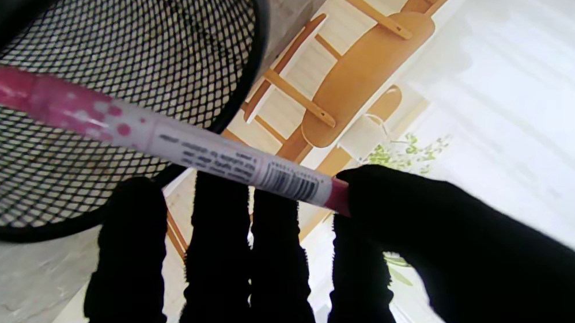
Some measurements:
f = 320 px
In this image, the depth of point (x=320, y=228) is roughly 34.9 centimetres.
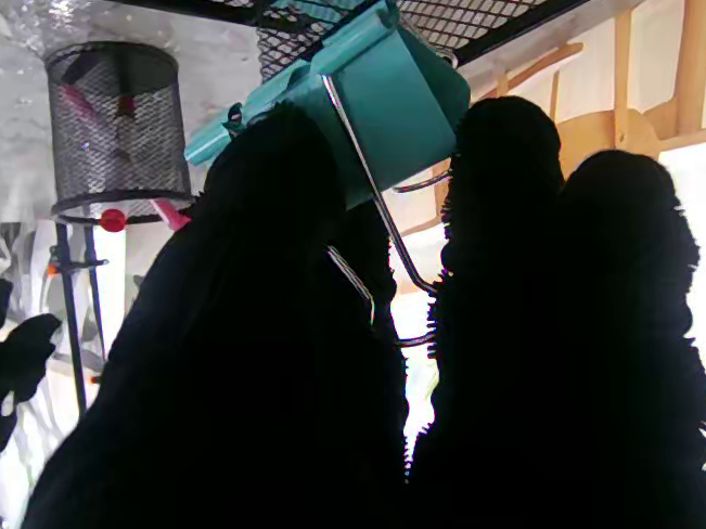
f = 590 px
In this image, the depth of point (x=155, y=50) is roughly 36.9 centimetres.
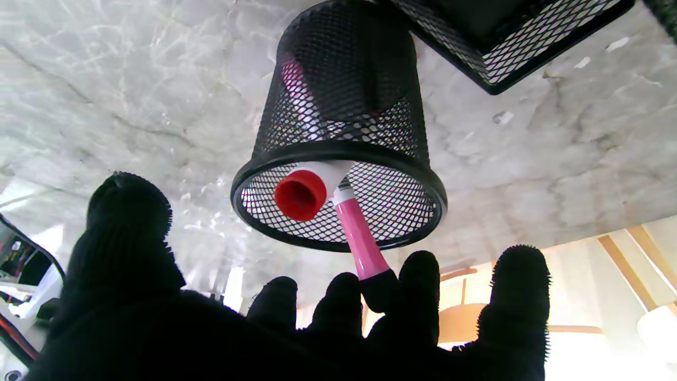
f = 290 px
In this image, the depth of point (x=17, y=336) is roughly 26.2 centimetres.
